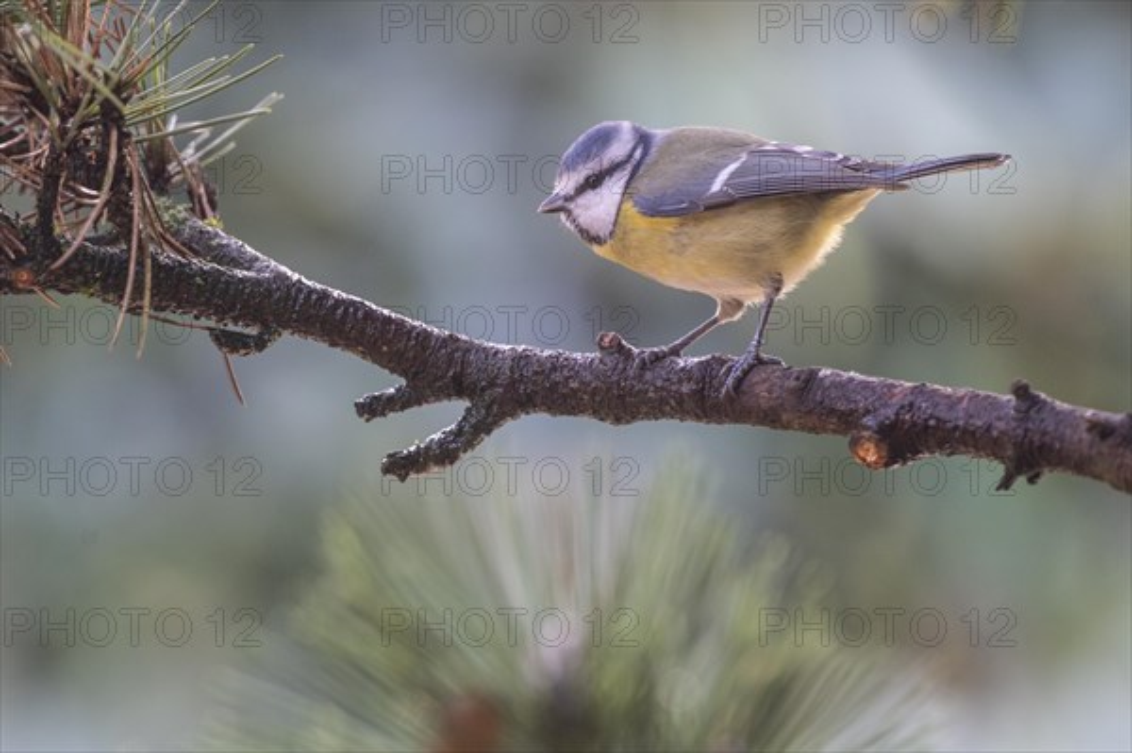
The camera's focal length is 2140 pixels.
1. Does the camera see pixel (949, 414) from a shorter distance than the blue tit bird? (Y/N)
Y.
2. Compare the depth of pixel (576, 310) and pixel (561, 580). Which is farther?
Pixel (576, 310).
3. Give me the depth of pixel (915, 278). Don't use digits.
Fifty-two centimetres.
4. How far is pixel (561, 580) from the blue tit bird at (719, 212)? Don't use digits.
Fourteen centimetres.
